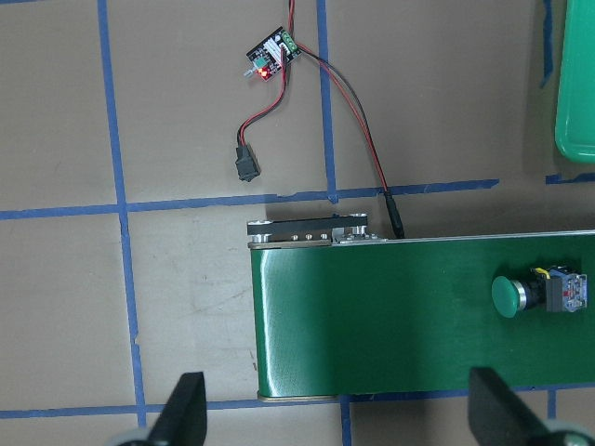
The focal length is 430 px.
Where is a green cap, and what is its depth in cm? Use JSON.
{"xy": [505, 295], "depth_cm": 40.1}
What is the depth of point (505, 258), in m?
0.413
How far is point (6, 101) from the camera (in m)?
0.481
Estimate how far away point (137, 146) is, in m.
0.482
